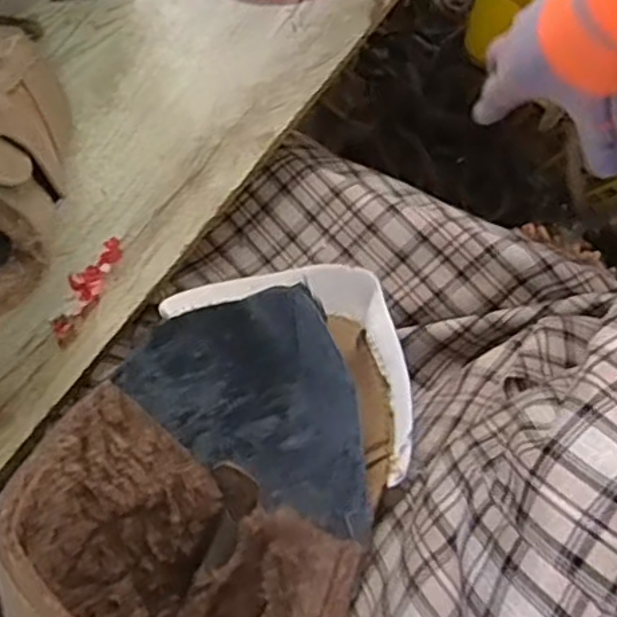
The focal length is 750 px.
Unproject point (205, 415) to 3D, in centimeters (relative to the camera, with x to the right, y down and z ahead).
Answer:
(-5.7, 5.6, 42.0)

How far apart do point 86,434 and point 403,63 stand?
73.0 centimetres

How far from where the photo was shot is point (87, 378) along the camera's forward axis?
1.425ft

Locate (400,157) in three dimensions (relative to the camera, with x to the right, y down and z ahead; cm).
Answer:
(11.6, -19.7, 94.4)

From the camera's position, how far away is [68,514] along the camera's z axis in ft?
1.28

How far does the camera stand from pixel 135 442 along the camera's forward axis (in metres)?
0.40

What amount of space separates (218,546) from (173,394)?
8.2 cm

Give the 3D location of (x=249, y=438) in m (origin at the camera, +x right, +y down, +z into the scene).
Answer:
(-0.033, 0.068, 0.417)

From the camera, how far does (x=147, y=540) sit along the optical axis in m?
0.41

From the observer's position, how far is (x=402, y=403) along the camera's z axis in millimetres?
377

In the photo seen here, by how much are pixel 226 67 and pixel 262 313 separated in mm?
156

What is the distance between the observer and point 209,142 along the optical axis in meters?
0.45

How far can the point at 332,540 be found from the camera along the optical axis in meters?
0.36

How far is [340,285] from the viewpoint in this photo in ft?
1.48

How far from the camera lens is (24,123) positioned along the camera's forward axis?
0.37 metres

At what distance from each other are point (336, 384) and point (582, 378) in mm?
145
